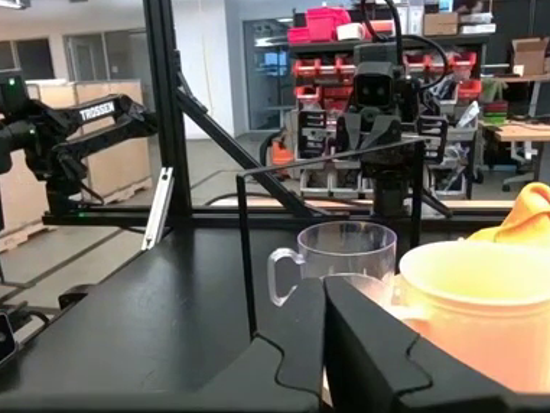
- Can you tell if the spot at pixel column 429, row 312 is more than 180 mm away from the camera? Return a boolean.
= true
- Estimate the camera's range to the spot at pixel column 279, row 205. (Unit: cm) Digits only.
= 82
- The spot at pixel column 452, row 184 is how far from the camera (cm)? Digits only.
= 245
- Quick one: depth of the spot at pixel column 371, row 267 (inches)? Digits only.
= 12
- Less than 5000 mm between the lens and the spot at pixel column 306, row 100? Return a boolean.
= true
